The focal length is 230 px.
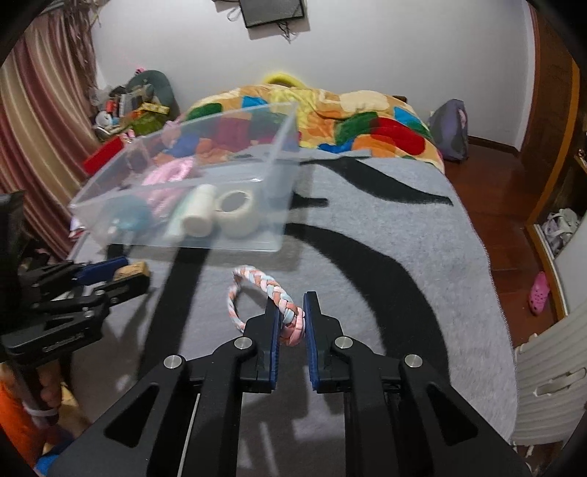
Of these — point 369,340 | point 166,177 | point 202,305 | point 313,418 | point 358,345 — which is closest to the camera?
point 358,345

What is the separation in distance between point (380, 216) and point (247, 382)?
0.164 meters

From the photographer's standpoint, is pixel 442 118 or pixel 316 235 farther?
pixel 442 118

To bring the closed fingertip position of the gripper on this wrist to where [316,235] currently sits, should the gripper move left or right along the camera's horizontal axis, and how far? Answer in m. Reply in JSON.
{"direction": "right", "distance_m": 0.021}

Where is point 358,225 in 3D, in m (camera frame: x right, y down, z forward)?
(0.058, -0.015, 0.181)

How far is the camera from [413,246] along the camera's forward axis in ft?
0.504

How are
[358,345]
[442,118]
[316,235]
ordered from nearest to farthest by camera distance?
[358,345], [316,235], [442,118]

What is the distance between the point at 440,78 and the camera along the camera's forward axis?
1.021 meters

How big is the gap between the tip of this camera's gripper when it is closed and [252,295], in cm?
3.7

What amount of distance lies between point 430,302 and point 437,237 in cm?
5.9

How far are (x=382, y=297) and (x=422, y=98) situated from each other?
1.803m

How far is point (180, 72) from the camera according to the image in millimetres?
1246

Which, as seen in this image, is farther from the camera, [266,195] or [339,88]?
[339,88]

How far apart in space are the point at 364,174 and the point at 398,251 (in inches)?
4.31

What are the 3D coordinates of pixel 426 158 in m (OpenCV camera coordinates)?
(0.339, -0.209, 0.455)

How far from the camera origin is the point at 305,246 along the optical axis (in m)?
0.176

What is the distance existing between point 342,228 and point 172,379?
0.160 m

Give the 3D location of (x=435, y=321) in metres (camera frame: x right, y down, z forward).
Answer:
(0.094, 0.050, 0.117)

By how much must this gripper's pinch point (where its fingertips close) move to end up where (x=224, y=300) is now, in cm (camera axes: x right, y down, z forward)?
(-4.7, 0.4, 2.6)

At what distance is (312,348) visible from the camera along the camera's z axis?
0.262 feet

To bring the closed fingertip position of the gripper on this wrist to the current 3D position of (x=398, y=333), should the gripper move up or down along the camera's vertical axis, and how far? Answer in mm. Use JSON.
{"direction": "down", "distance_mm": 18}

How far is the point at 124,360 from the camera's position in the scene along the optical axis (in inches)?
5.05

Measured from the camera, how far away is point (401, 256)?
5.92 inches

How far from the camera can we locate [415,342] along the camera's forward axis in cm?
11.2

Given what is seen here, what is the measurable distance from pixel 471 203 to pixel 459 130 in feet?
1.811

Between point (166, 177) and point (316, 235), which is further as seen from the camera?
point (166, 177)

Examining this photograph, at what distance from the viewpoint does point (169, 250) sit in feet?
0.652
